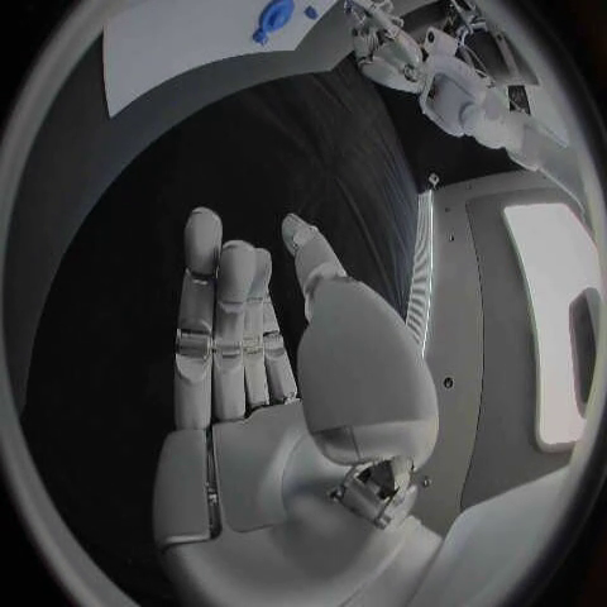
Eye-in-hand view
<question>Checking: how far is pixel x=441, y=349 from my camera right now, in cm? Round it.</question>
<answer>105</answer>
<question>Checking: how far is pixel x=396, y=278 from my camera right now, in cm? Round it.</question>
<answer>127</answer>
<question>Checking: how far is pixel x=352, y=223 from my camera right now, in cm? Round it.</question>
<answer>93</answer>
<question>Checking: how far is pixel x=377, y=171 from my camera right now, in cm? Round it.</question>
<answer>119</answer>
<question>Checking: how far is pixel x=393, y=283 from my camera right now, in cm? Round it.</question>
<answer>123</answer>
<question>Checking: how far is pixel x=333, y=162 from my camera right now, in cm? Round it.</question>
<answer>85</answer>
